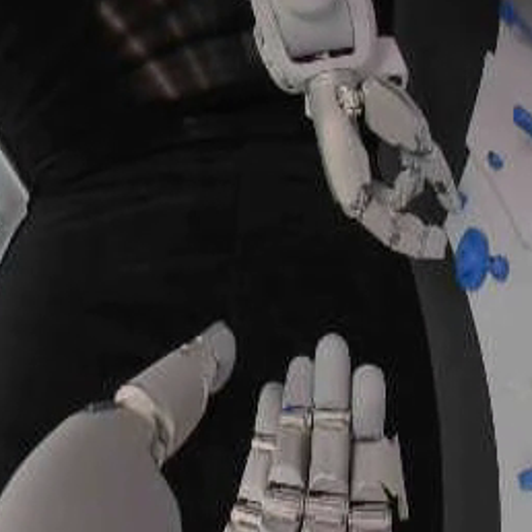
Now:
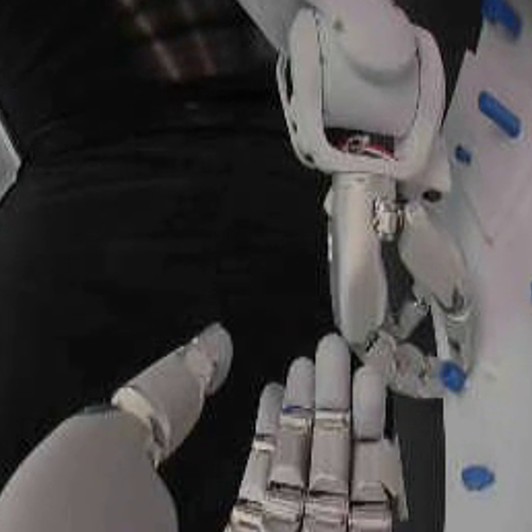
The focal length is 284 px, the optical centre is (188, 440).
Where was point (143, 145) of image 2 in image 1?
[149, 165]
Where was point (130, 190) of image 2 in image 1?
[142, 211]
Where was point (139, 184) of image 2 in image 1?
[150, 204]
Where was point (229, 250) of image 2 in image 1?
[248, 260]
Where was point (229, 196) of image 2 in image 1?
[242, 206]
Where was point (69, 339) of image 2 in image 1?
[94, 367]
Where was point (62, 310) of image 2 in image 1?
[85, 338]
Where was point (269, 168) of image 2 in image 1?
[277, 172]
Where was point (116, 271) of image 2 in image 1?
[136, 294]
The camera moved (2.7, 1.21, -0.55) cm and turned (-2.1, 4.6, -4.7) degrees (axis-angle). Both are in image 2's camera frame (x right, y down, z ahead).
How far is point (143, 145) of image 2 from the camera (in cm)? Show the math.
Same point in image 1: (149, 165)
Lens distortion: too large to triangulate
Depth ~ 92.3 cm
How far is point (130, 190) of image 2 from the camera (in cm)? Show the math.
Same point in image 1: (142, 211)
Lens distortion: too large to triangulate
Depth ~ 84.3 cm
